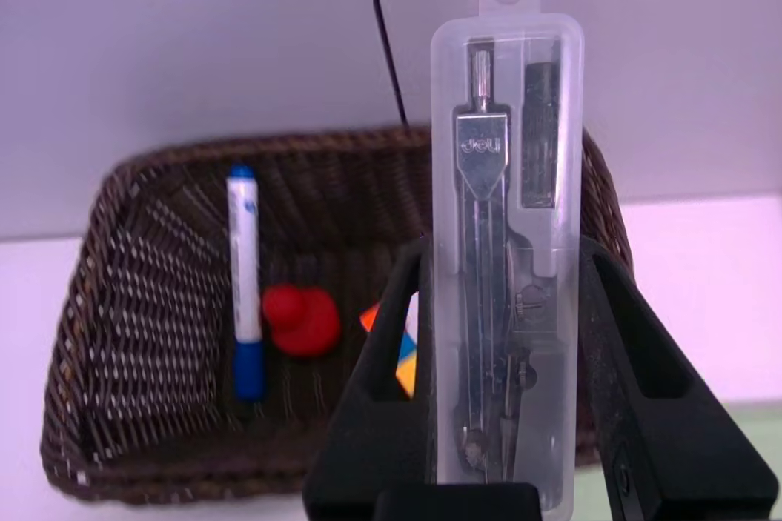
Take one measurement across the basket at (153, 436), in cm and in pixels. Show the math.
Actual size ≈ 19.9 cm
Edge pixels: (236, 140), (236, 496)
Size in pixels = 496 − 140 = 356 px
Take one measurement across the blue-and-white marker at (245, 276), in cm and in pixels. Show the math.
Actual size ≈ 14.7 cm
Edge pixels: (241, 165), (250, 401)
Size in pixels = √((250 − 241)² + (401 − 165)²) = 236 px
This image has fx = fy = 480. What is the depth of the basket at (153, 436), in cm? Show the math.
Depth = focal length × actual size / size in pixels = 480 × 19.9 / 356 = 26.8 cm
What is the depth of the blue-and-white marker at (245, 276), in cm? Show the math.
Depth = focal length × actual size / size in pixels = 480 × 14.7 / 236 = 29.9 cm
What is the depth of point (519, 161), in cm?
11.1
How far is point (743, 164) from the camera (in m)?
0.343
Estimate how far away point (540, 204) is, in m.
0.112
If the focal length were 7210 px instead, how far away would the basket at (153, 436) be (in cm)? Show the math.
Depth = focal length × actual size / size in pixels = 7210 × 19.9 / 356 = 403.0 cm
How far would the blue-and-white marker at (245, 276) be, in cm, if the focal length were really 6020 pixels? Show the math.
Depth = focal length × actual size / size in pixels = 6020 × 14.7 / 236 = 375.0 cm
